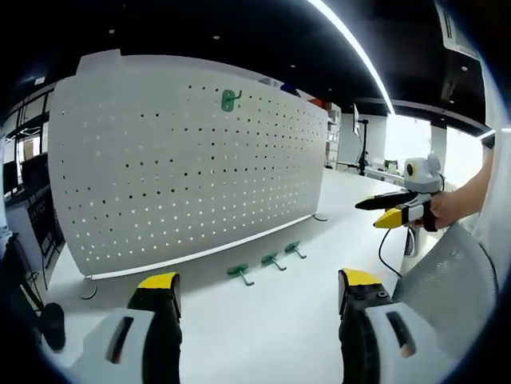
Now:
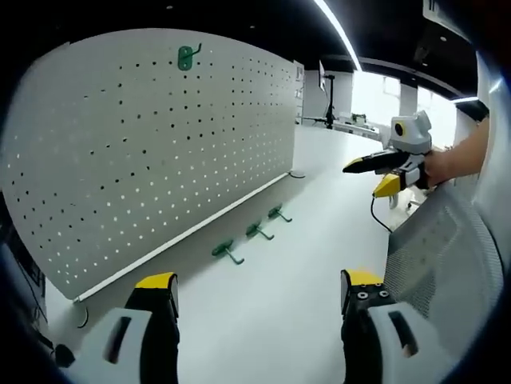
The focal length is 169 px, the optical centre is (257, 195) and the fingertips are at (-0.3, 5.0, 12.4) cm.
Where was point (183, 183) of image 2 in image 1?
[214, 208]
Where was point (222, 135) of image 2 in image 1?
[254, 172]
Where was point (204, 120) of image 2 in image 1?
[239, 157]
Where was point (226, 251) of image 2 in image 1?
[240, 273]
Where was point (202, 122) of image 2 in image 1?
[237, 159]
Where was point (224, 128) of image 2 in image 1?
[256, 166]
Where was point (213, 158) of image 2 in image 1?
[243, 191]
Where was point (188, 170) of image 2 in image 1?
[220, 198]
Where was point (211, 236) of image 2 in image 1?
[229, 258]
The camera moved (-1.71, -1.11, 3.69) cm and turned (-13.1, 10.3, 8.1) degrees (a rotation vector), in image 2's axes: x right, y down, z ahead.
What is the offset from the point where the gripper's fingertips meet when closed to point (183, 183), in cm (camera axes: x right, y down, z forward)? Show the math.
Match in image 1: (214, 208)
Lens distortion: small
Corrected for the turn = (214, 208) rotated by (13.1, -10.3, -8.1) degrees = (179, 177)
Shift in y = 177 - 183 = -6 px, too small to triangulate
Depth ~ 27.0 cm
Right of the camera ~ -12.8 cm
Down from the camera ~ -2.0 cm
Offset = (right, down, depth) - fingertips = (-12.8, -2.0, 27.0) - (-0.3, 5.0, 12.4) = (-12.5, -7.0, 14.6) cm
Would the fingertips close on that exact spot? no
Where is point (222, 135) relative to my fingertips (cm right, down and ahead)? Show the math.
Match in image 1: (254, 172)
Lens distortion: small
Corrected for the turn = (254, 172) rotated by (13.1, -10.3, -8.1) degrees = (216, 133)
Shift in x = 216 - 222 = -6 px, too small to triangulate
Depth ~ 30.1 cm
Right of the camera ~ -6.7 cm
Down from the camera ~ -11.3 cm
Offset = (right, down, depth) - fingertips = (-6.7, -11.3, 30.1) - (-0.3, 5.0, 12.4) = (-6.4, -16.3, 17.7) cm
Would the fingertips close on that exact spot? no
